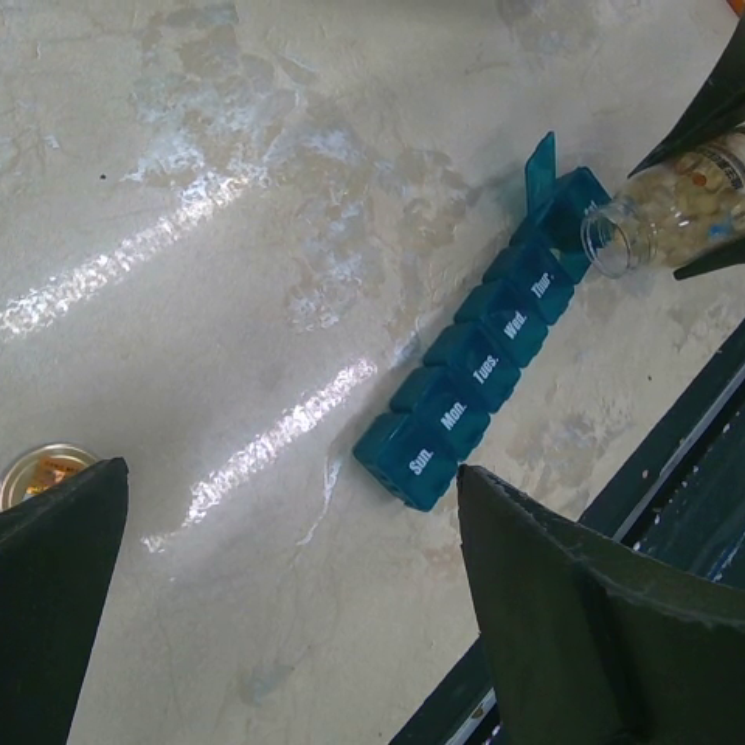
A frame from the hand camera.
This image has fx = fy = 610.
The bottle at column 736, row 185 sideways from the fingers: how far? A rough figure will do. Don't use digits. right: twenty centimetres
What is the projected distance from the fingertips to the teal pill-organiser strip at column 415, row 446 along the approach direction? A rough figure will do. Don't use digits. seven centimetres
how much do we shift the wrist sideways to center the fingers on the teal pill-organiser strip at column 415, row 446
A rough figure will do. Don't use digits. right: five centimetres
